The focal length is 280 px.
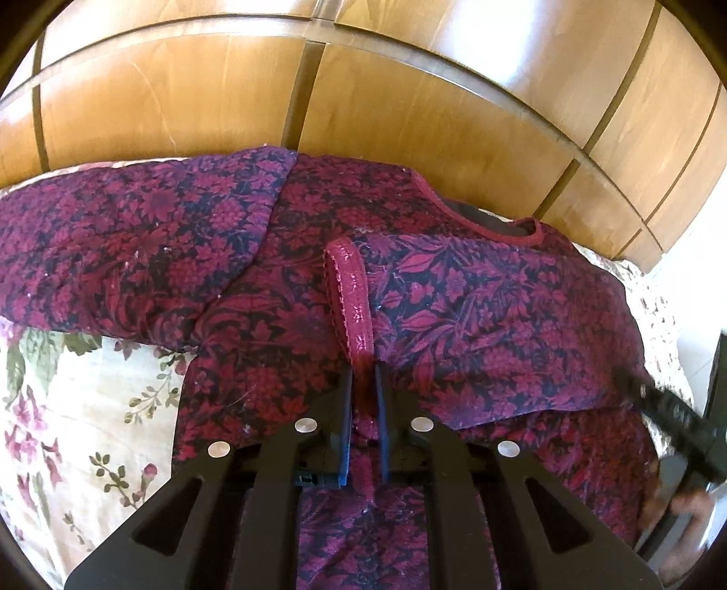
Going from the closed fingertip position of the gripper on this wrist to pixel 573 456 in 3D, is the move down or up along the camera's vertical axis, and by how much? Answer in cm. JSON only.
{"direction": "down", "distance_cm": 5.8}

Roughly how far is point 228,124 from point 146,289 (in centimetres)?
23.3

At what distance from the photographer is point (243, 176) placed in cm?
14.9

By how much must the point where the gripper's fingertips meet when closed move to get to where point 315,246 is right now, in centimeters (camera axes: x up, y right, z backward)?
(6.2, -2.2, -0.8)

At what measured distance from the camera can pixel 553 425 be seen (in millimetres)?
121

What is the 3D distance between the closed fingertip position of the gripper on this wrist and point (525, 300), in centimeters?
10.9

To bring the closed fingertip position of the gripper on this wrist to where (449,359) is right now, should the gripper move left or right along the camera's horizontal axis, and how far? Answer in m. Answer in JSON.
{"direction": "right", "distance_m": 0.041}

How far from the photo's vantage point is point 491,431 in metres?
0.114

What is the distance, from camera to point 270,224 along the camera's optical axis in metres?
0.138

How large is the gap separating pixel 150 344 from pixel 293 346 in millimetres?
66

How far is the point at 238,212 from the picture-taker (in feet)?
0.430

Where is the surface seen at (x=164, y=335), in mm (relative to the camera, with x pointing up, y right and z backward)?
(-14, -79, -92)

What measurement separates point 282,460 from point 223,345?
53 mm

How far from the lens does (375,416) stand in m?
0.101

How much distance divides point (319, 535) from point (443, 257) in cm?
13.2

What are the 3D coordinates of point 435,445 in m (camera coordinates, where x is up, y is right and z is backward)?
(-0.039, 0.020, -0.066)

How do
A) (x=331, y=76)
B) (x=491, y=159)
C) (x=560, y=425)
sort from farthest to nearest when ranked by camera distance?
(x=491, y=159)
(x=331, y=76)
(x=560, y=425)

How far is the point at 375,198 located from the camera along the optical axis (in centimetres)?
18.0

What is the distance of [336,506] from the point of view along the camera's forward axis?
77mm

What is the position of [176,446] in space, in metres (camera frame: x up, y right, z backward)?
(-0.051, -0.064, -0.072)

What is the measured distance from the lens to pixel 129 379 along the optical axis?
0.089 meters

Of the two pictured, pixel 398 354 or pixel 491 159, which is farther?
pixel 491 159

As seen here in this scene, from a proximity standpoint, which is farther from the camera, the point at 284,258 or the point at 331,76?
the point at 331,76

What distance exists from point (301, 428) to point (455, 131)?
1.085 ft

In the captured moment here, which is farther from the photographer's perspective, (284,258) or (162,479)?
(284,258)

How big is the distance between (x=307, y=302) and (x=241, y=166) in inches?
4.35

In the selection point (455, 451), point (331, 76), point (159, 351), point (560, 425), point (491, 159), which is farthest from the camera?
point (491, 159)
